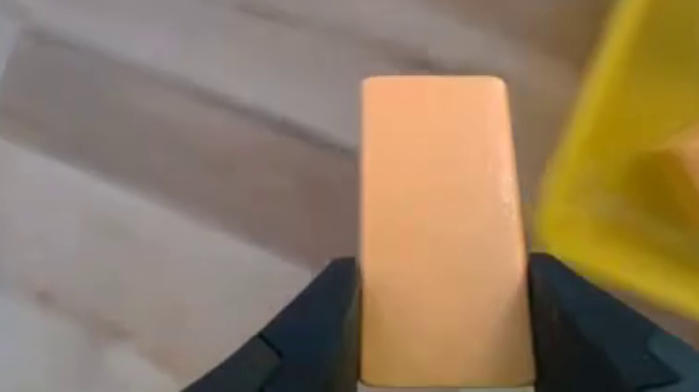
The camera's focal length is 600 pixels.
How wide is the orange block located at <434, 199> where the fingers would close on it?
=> 2.7 cm
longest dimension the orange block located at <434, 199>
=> 5.2 cm
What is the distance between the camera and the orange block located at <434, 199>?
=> 10.0 cm
